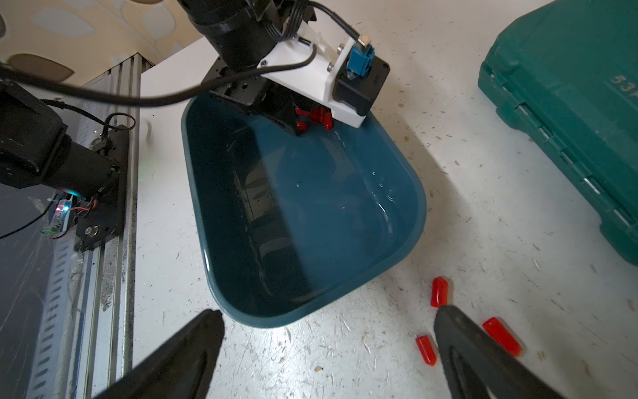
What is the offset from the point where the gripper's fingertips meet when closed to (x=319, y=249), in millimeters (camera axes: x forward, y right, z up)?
(130, -5, 1)

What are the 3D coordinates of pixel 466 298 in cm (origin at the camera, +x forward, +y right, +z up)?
(18.2, 11.6, -7.8)

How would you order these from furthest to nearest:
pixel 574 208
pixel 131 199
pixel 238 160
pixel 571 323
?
1. pixel 131 199
2. pixel 238 160
3. pixel 574 208
4. pixel 571 323

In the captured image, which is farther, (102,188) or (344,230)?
(102,188)

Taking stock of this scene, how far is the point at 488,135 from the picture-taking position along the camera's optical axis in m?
0.225

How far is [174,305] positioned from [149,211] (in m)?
0.133

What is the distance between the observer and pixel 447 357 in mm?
88

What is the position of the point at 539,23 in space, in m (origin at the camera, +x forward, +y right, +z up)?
(0.191, 0.185, 0.138)

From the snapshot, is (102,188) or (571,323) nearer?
(571,323)

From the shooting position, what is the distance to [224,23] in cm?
15.6

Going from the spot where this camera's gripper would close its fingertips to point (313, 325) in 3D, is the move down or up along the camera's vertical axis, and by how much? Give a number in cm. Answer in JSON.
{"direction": "down", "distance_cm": 5.9}

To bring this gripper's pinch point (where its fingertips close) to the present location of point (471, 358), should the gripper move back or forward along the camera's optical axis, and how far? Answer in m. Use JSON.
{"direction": "back", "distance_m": 0.023}

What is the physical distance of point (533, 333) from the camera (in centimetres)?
16.4

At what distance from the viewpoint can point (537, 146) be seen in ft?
0.686

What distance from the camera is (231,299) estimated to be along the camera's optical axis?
17.0cm

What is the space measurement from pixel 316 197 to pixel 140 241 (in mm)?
244

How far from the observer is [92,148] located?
37.0 centimetres

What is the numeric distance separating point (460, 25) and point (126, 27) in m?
0.609

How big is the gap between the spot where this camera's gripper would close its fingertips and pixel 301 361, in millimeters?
132

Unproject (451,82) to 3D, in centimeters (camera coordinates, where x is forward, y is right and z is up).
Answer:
(25.8, 14.7, 12.2)

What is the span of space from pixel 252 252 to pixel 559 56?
0.315 m

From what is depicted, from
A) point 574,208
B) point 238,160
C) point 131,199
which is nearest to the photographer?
point 574,208

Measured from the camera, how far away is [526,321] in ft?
0.549

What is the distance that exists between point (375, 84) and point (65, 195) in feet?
1.499

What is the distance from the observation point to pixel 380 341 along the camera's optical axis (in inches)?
7.33

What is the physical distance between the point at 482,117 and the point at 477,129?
0.015m
